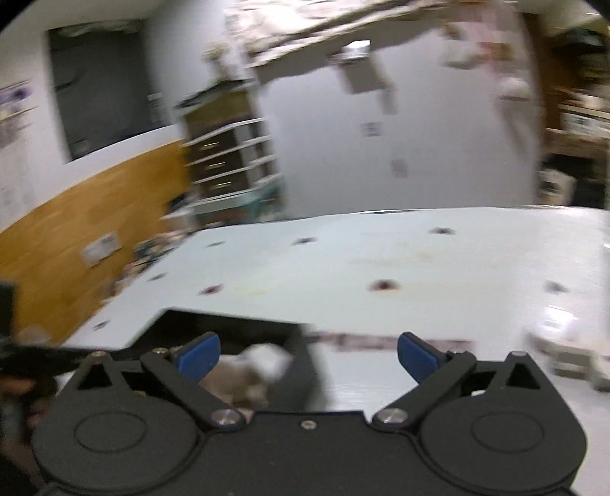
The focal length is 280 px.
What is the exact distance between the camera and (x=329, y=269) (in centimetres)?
44.7

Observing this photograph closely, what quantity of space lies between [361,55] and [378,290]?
949 mm

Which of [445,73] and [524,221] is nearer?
[524,221]

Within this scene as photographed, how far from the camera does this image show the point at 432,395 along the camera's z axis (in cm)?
6.2

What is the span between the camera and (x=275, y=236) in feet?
2.042

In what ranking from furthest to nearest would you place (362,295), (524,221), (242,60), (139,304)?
(242,60), (139,304), (524,221), (362,295)

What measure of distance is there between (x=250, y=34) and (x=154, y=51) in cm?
73.9

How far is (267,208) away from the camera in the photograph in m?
1.240

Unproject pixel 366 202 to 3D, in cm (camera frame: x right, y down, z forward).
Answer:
(24.0, -27.2, 120.6)

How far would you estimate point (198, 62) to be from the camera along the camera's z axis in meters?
1.089

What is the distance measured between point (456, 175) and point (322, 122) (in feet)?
1.949

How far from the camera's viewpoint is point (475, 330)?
0.260 meters

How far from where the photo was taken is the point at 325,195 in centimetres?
127.5

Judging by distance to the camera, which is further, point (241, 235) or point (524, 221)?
point (241, 235)

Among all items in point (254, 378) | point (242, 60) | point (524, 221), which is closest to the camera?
point (254, 378)

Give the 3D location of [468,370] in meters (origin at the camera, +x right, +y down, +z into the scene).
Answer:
(0.047, 0.032, 0.071)

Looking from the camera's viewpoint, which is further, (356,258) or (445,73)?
(445,73)

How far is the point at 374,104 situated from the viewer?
972 mm

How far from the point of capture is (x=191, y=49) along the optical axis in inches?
41.62

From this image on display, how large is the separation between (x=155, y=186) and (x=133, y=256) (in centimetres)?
38.4

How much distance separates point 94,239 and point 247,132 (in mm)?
827

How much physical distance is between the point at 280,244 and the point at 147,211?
3.381 ft

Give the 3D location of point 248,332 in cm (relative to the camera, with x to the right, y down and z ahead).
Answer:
(-6.4, 6.9, 27.7)
